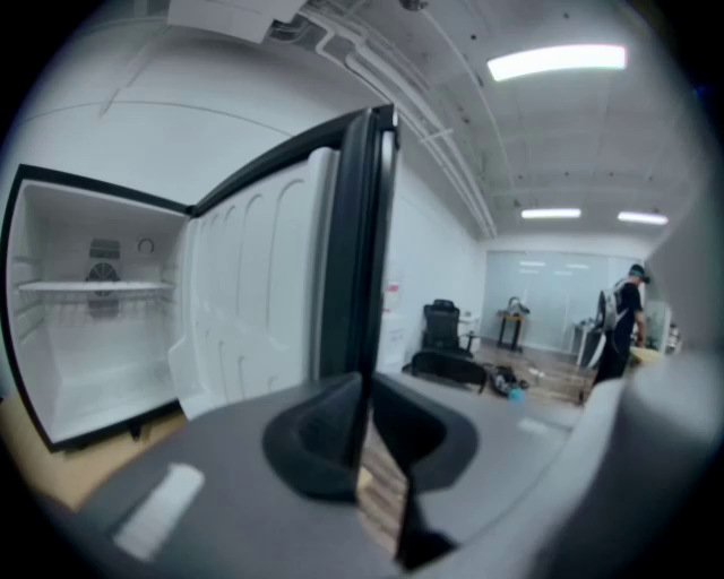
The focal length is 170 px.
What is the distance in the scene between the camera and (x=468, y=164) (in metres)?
2.24

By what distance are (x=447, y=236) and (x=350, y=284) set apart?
311.9 cm

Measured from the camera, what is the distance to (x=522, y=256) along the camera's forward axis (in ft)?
10.97

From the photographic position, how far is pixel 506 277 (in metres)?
3.64

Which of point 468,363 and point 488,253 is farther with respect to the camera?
point 488,253

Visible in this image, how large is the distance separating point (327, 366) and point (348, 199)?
111 millimetres

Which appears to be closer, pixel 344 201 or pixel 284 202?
pixel 344 201

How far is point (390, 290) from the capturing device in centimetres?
143.0

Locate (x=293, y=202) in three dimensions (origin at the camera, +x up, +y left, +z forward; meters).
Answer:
(0.070, 0.056, 0.121)

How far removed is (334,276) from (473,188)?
313.4cm

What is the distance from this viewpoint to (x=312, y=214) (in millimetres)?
109

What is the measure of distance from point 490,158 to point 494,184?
2.663 feet

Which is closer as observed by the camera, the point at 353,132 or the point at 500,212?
the point at 353,132

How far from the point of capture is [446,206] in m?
2.65

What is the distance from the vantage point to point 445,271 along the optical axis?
8.833 ft

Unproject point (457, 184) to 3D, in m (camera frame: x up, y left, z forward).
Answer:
(1.596, -1.407, 2.136)

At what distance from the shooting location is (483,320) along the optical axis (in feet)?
13.17

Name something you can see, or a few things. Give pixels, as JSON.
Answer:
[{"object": "shelf", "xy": [95, 287]}]
